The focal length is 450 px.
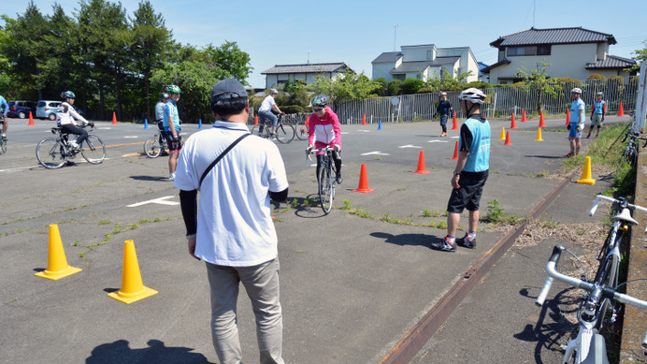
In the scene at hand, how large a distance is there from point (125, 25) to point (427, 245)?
48108 mm

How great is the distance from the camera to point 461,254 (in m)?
5.66

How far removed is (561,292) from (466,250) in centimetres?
131

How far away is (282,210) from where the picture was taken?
26.2 ft

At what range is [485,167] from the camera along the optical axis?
556 cm

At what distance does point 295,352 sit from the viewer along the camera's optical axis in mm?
3465

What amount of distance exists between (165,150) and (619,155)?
1368 cm

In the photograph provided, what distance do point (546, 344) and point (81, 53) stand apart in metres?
49.4

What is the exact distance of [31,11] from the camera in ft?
160

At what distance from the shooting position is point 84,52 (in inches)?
1734

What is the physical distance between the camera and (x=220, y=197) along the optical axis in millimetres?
2764

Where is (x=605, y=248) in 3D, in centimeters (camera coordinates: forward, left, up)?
(386, -241, -57)

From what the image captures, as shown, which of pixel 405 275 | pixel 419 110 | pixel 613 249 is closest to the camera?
pixel 613 249

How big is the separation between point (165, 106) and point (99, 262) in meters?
5.98

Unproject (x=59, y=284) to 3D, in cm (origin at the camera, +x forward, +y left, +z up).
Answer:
(474, 277, -108)

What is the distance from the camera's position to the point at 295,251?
228 inches

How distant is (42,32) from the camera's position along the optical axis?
45.5 metres

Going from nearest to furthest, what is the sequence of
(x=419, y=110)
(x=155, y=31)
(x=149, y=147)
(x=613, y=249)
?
(x=613, y=249)
(x=149, y=147)
(x=419, y=110)
(x=155, y=31)

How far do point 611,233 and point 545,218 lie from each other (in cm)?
417

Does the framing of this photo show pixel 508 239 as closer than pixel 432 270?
No

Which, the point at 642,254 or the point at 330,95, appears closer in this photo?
the point at 642,254

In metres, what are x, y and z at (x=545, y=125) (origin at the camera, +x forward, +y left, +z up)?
(24.16, -11.89, 3.00)

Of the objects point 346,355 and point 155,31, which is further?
point 155,31
